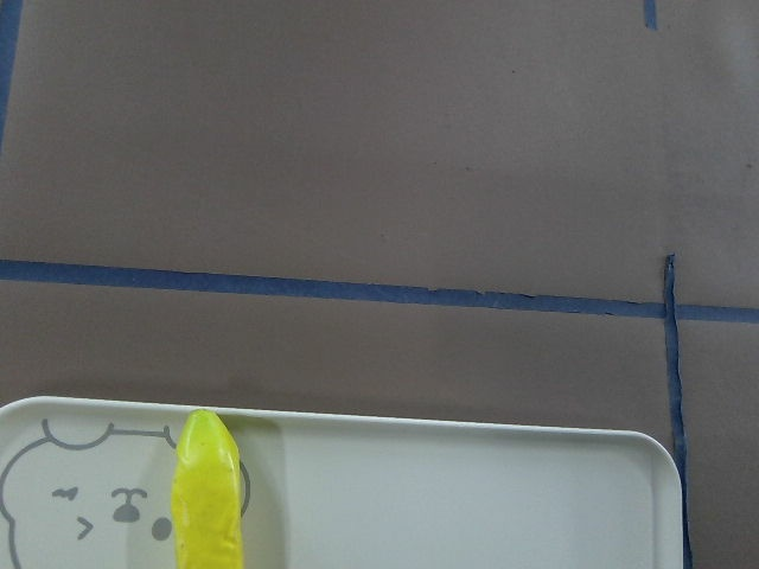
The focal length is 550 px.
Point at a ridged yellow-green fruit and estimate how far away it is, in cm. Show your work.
Pixel: (206, 474)
Opposite edges: (173, 491), (240, 488)
Size in the image = √((240 - 173)² + (491 - 488)²) = 67 px
True size ≈ 3.0 cm
Distance from the camera = focal length × true size / size in the image = 550 × 3.0 / 67 = 24.6 cm
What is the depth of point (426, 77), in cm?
34.7
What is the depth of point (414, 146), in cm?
33.7
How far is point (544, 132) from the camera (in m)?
0.362
